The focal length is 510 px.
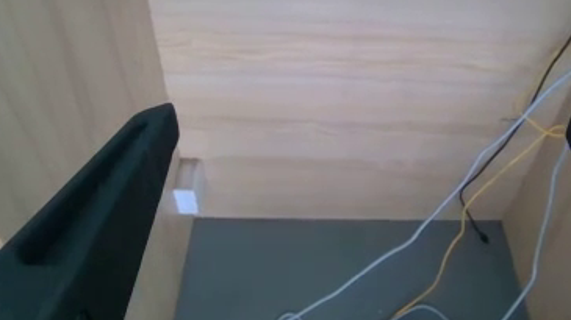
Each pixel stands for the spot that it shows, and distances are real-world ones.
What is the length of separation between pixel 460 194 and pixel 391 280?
23.5 centimetres

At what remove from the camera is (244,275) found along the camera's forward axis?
1.114m

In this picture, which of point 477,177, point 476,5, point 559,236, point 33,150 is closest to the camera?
point 33,150

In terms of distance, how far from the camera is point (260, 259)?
113.4cm

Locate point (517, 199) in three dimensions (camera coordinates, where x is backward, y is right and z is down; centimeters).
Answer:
(-110.0, 50.1, 8.7)

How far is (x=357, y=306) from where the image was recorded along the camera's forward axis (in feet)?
3.515

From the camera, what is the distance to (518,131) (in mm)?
976

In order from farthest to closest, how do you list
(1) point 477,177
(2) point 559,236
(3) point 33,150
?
(1) point 477,177
(2) point 559,236
(3) point 33,150

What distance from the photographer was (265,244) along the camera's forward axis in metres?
1.157

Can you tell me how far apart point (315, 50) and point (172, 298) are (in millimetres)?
545

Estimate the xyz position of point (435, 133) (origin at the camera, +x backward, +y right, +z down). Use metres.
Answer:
(-0.989, 0.290, -0.048)

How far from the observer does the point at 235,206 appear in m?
1.169

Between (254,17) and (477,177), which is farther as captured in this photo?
(477,177)

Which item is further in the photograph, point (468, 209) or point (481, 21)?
point (468, 209)

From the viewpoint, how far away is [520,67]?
86.9 centimetres

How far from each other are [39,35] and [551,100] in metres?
0.812

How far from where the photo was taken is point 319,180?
3.596ft

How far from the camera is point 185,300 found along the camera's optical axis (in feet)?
3.562

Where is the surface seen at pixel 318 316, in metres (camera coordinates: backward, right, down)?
(-1.063, 0.071, 0.312)

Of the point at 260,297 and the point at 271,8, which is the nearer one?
the point at 271,8

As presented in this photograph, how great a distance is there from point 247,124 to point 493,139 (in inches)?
18.61

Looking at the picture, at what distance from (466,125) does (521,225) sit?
0.281 m

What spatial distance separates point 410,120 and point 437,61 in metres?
0.140
